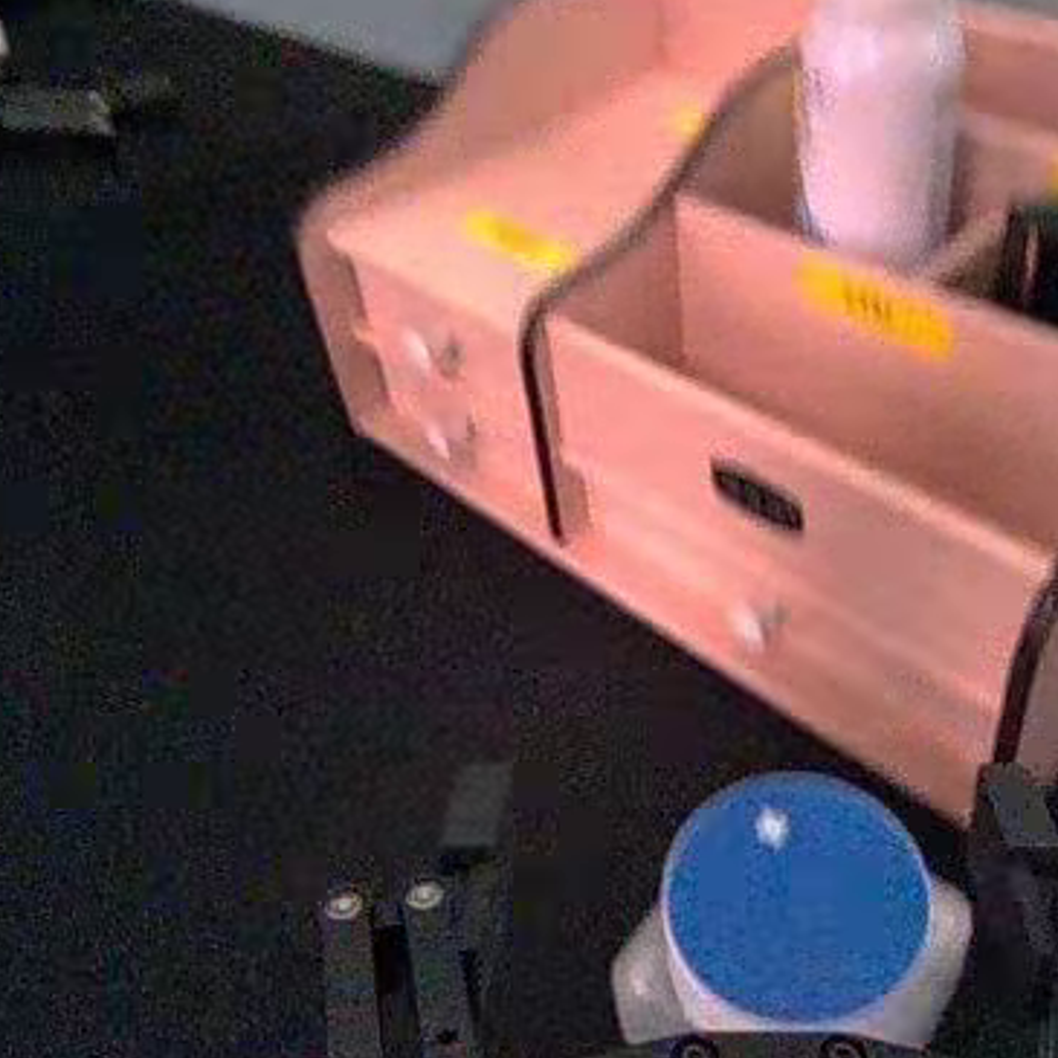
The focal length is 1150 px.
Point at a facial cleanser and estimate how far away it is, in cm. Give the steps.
Position in the image: (879, 65)
Edges: (800, 65), (960, 71)
Size in pixels = √((960 - 800)² + (71 - 65)²) = 160 px
True size ≈ 4.2 cm
Depth = focal length · true size / size in pixels = 1150 · 4.2 / 160 = 30.2 cm
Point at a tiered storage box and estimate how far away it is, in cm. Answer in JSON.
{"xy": [917, 442], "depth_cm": 33.0}
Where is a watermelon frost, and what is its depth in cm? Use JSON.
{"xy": [786, 905], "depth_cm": 21.6}
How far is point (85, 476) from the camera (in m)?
0.426
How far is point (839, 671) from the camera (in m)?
0.320
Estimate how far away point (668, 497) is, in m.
0.328
